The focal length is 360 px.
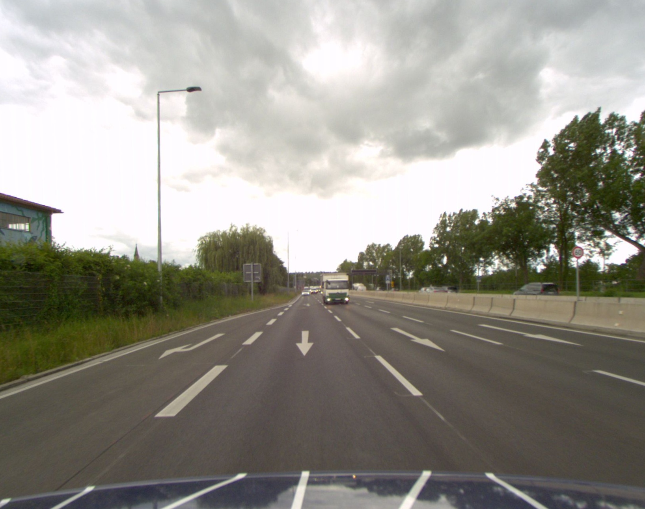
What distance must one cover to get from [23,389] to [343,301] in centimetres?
3068

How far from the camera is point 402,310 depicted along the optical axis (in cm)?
2338

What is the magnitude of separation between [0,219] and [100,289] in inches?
1044

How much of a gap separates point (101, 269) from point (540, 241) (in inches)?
1614

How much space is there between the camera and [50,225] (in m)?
30.1

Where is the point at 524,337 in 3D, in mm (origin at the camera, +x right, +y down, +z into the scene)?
(6015, 2504, 10864)

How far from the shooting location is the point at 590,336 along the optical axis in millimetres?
10424

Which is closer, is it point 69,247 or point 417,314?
point 69,247

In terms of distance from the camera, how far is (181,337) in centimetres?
1302

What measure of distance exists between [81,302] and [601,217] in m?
49.7

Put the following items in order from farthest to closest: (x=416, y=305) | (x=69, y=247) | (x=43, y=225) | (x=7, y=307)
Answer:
(x=43, y=225)
(x=416, y=305)
(x=69, y=247)
(x=7, y=307)

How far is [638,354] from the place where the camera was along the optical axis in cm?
804

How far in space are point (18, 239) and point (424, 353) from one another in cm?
3223

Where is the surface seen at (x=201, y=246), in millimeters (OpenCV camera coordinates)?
(-17856, -1079, 52027)

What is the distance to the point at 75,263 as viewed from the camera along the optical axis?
13.0 metres

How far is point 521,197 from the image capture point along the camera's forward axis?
43078mm

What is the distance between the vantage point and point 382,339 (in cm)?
1136

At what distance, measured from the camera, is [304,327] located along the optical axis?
15476 millimetres

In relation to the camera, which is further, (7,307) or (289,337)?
(289,337)

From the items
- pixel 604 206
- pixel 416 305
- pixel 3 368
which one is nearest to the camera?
pixel 3 368

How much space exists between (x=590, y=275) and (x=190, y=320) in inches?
2022

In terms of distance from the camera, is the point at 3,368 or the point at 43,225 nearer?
the point at 3,368

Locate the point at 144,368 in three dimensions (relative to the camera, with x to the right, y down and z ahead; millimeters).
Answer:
(-4072, 2593, 7786)
